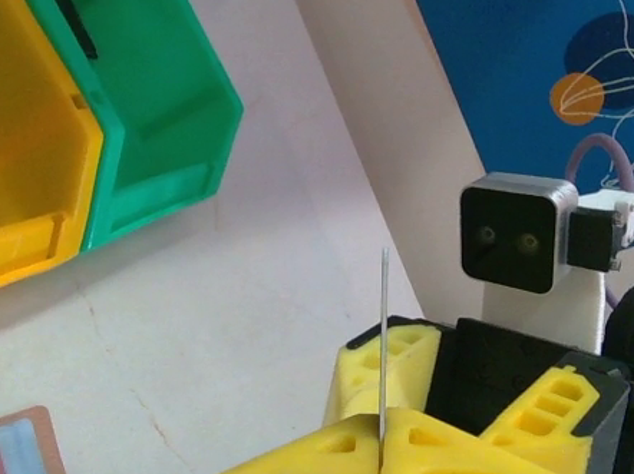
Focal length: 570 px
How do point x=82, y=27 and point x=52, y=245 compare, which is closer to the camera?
point x=52, y=245

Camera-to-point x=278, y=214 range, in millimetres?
499 mm

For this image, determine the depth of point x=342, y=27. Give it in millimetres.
758 mm

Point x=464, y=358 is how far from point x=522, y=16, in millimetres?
569 mm

